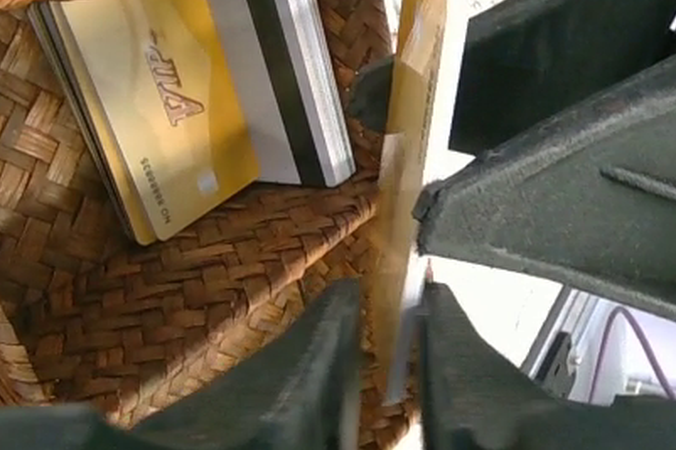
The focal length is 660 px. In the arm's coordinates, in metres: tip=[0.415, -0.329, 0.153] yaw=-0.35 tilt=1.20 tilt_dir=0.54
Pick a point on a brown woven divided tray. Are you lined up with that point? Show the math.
Brown woven divided tray: at (17, 297)
Spot straight below the gripper: (61, 255)
Error right in the image ≈ -0.014 m
Error up in the image ≈ -0.011 m
Image right, in the arm's axes = (cos(yaw), sin(yaw)) = (cos(-0.35), sin(-0.35)) = (0.939, -0.343)
Image up, in the arm's axes = (-sin(yaw), cos(yaw)) = (0.343, 0.939)
Move = error right * image right + error up * image up = -0.014 * (0.939, -0.343) + (-0.011) * (0.343, 0.939) = (-0.017, -0.006) m
Target = tip + move = (0.415, -0.329) + (-0.017, -0.006) = (0.398, -0.335) m
Length of the move = sqrt((-0.017)^2 + (-0.006)^2) = 0.018 m
Lined up (within 0.02 m)? 0.018 < 0.02, so yes
